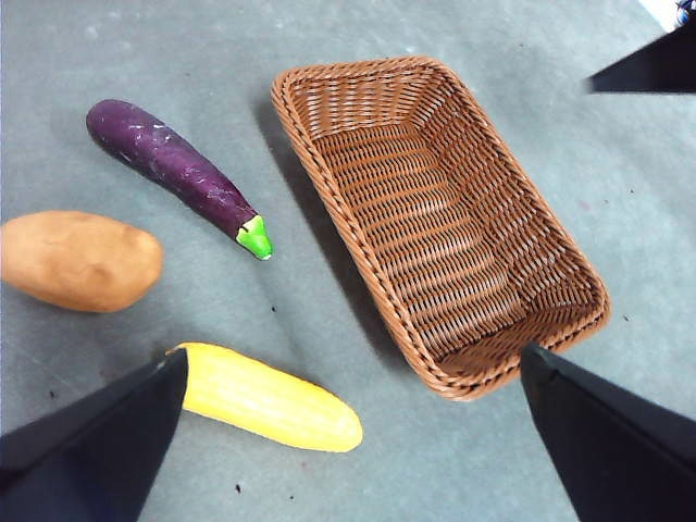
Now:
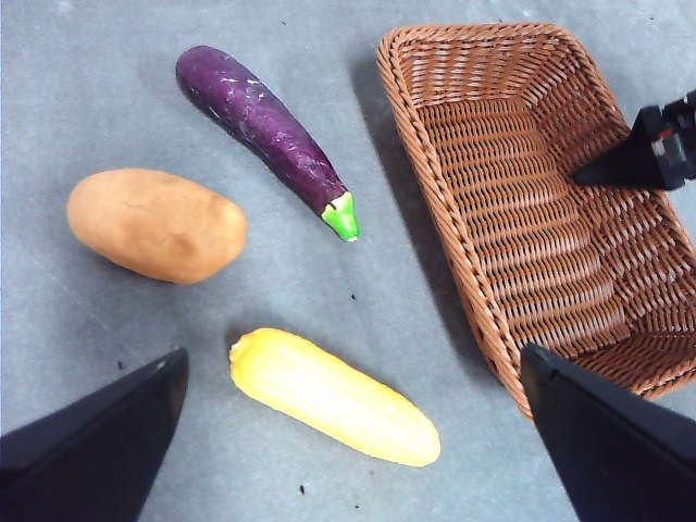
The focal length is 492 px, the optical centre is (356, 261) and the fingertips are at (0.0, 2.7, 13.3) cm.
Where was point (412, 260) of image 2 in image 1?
[326, 271]
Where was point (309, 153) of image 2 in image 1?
[217, 184]
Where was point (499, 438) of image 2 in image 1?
[419, 419]
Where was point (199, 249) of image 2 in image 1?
[117, 276]
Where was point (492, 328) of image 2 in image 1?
[394, 317]
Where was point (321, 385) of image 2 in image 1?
[243, 385]
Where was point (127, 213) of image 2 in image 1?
[45, 250]
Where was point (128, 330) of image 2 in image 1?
[58, 361]
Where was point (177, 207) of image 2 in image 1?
[92, 240]
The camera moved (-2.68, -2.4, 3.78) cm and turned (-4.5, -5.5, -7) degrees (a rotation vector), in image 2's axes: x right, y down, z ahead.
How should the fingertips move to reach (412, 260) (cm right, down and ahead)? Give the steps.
Same point in image 1: (326, 271)
Lens distortion: small
Without the rotation = (326, 271) rotated by (4.5, 5.5, 7) degrees = (375, 232)
Disparity in x = 375 − 412 = -37 px
Pixels from centre = 375 − 356 = 19 px
Depth = (focal length × move right − pixels from centre × move ahead) ÷ disparity = (492 × (-2.68) − 19 × 3.78) ÷ (-37) = (-1318.56 − 71.82) ÷ (-37) = -1390.38 ÷ (-37) = 37.6 cm
Right of the camera = (x − centre x) × depth ÷ focal length = (412 − 356) × 37.6 ÷ 492 = 4.3 cm
Down from the camera = (y − centre y) × depth ÷ focal length = (260 − 261) × 37.6 ÷ 492 = -0.1 cm
Offset = (right, down, depth) − fingertips = (4.3, -0.1, 37.6) − (0.0, 2.7, 13.3) = (4.3, -2.8, 24.3) cm
Is that point where the fingertips would close? no
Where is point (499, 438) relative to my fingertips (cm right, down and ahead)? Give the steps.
Same point in image 1: (419, 419)
Lens distortion: small
Without the rotation = (419, 419) rotated by (4.5, 5.5, 7) degrees = (448, 389)
Disparity in x = 448 − 499 = -51 px
Pixels from centre = 448 − 356 = 92 px
Depth = (focal length × move right − pixels from centre × move ahead) ÷ disparity = (492 × (-2.68) − 92 × 3.78) ÷ (-51) = (-1318.56 − 347.76) ÷ (-51) = -1666.32 ÷ (-51) = 32.7 cm
Right of the camera = (x − centre x) × depth ÷ focal length = (499 − 356) × 32.7 ÷ 492 = 9.5 cm
Down from the camera = (y − centre y) × depth ÷ focal length = (438 − 261) × 32.7 ÷ 492 = 11.8 cm
Offset = (right, down, depth) − fingertips = (9.5, 11.8, 32.7) − (0.0, 2.7, 13.3) = (9.5, 9.1, 19.4) cm
Is that point where the fingertips would close? no
